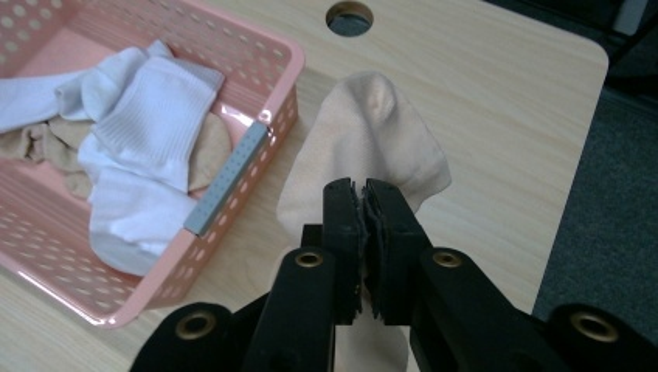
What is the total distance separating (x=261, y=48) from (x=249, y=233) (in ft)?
0.47

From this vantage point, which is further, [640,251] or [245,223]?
[640,251]

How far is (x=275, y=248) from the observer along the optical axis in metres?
0.27

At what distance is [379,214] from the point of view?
0.09 m

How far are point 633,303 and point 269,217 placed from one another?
3.352 ft

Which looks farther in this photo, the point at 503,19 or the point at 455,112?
the point at 503,19

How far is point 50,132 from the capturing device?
28.3 centimetres

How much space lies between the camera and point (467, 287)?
0.06m

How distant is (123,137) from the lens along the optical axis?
0.27 m

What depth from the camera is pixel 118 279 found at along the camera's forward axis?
24.6cm

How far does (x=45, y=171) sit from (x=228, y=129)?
16.4cm

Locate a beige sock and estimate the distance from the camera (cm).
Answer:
[365,135], 12.0 cm

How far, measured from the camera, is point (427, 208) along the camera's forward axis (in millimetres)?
282

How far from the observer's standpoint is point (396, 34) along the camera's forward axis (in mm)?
341

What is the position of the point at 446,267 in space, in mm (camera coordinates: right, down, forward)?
(25, 17, 70)

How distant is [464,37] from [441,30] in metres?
0.02

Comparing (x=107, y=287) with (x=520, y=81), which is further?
(x=520, y=81)

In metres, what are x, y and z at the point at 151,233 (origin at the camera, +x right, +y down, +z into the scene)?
(-0.139, 0.037, 0.265)
